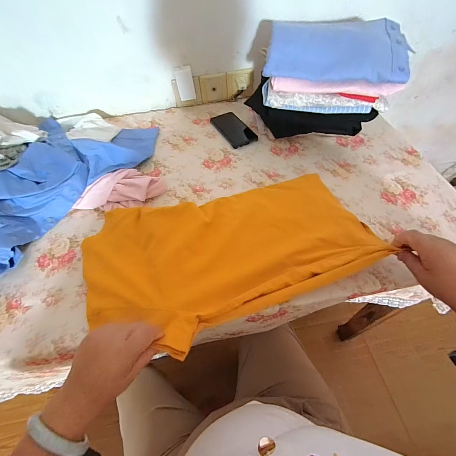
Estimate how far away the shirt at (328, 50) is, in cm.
54.3
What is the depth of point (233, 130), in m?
0.71
